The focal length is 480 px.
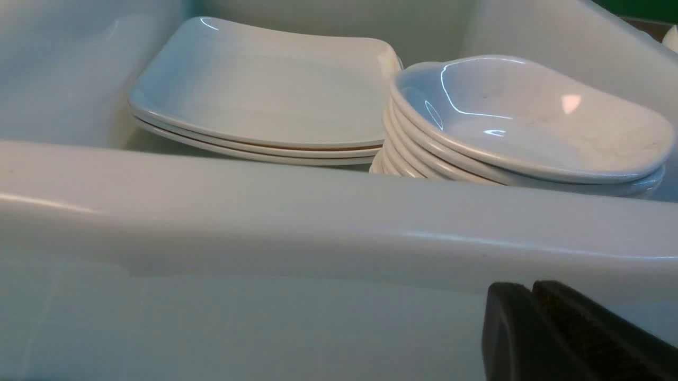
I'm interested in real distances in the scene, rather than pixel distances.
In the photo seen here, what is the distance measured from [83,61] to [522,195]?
1.069ft

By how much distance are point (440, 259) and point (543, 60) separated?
13.84 inches

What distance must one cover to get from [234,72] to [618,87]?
33.9 centimetres

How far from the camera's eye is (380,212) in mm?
130

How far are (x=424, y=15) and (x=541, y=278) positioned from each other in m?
0.518

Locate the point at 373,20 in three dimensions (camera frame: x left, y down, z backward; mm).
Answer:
(-39, -216, -589)

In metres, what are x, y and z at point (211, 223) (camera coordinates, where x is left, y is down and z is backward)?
(0.033, 0.007, -0.123)

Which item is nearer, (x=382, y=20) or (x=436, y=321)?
(x=436, y=321)

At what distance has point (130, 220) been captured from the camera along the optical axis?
122mm

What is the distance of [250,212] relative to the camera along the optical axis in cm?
12.5

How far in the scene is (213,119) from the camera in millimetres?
405

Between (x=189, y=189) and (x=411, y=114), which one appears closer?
(x=189, y=189)

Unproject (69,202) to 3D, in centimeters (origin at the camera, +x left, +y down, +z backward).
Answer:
(6.9, 0.2, -12.1)

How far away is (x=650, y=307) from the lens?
0.137 meters

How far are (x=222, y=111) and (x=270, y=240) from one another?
32.0 centimetres

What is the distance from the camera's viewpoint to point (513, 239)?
12.9cm

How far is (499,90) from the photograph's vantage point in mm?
276

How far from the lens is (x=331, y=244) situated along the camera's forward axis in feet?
0.409

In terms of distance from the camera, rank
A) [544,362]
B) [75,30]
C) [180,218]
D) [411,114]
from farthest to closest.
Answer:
[75,30]
[411,114]
[180,218]
[544,362]

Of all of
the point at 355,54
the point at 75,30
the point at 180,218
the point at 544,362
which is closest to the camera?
the point at 544,362

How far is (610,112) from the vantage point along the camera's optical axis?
0.252m

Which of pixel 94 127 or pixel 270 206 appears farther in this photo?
pixel 94 127
